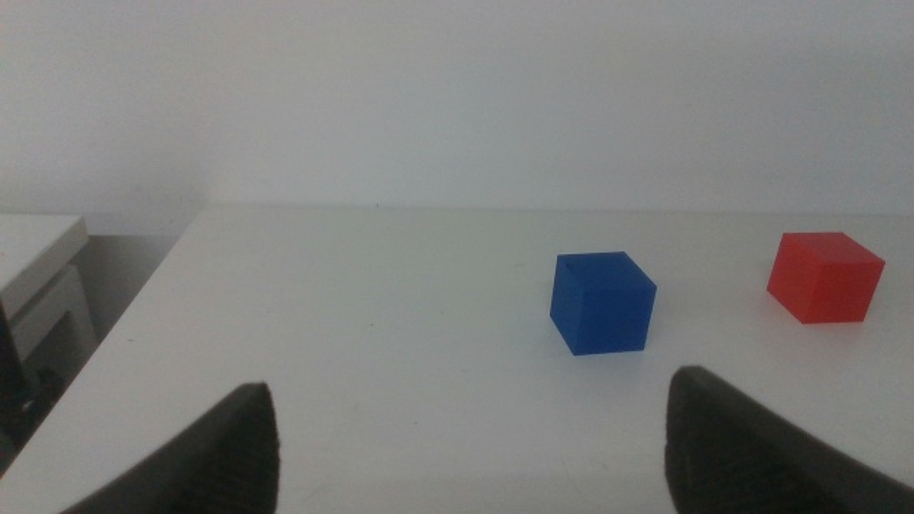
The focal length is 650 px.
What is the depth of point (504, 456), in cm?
36.0
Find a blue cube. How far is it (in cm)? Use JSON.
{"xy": [604, 291], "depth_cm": 41.9}
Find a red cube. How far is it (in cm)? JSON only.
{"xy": [826, 270], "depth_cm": 47.2}
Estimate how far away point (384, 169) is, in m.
0.65
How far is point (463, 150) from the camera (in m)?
0.64
